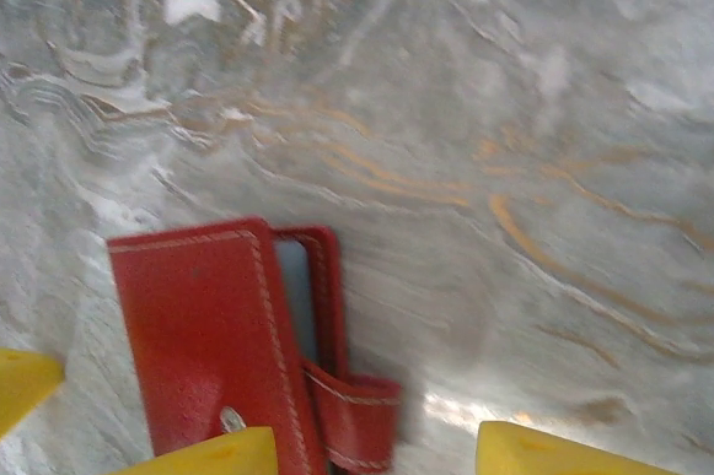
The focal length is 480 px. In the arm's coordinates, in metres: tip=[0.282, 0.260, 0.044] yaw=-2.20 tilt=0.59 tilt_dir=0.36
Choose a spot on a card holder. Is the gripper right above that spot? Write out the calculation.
Card holder: pixel (218, 356)
Going straight down, the gripper lands at: (435, 393)
Gap right in the picture ≈ -0.049 m
Gap up in the picture ≈ 0.009 m
Picture right, in the arm's axes = (cos(yaw), sin(yaw)) = (cos(-2.20), sin(-2.20)) = (-0.589, -0.808)
Picture up, in the arm's axes = (-sin(yaw), cos(yaw)) = (0.808, -0.589)
Move = gap right · picture right + gap up · picture up = -0.049 · (-0.589, -0.808) + 0.009 · (0.808, -0.589) = (0.036, 0.034) m
Goal = tip + move = (0.282, 0.260) + (0.036, 0.034) = (0.318, 0.294) m
Distance to move = √(0.036² + 0.034²) = 0.050 m
Lined up (within 0.02 m)? 0.050 ≥ 0.02, so no
